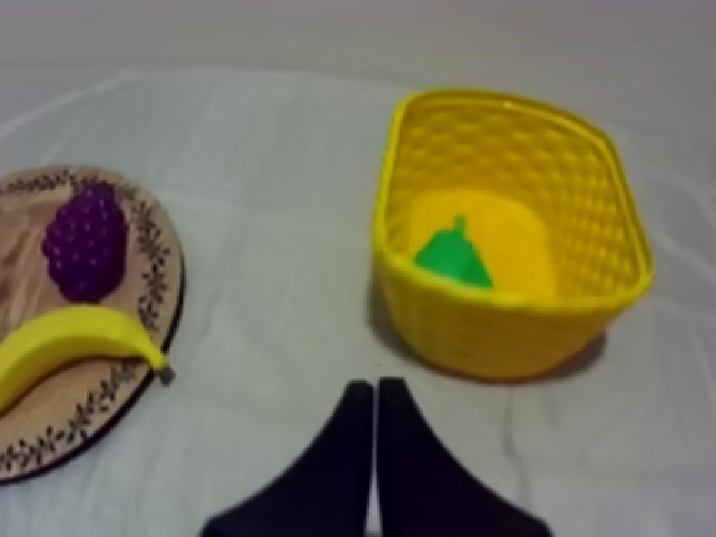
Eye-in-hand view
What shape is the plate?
Round

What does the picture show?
A dark two-fingered gripper is over a pale cloth-like surface with a yellow basket holding a green object, and a round patterned plate with a banana and purple grapes.

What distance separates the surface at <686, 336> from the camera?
about 0.406 meters

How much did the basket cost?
I can't tell its price from the photo.

